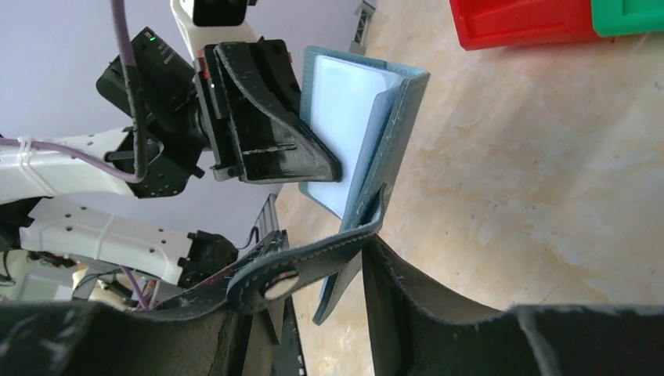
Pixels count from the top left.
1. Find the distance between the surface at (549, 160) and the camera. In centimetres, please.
21.2 cm.
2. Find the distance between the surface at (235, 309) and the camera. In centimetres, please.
7.2 cm.
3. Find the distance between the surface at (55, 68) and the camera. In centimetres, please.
62.7 cm.
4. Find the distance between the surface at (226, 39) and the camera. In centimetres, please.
25.5 cm.
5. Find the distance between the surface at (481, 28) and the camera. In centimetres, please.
26.5 cm.
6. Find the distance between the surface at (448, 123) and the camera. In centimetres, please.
31.8 cm.
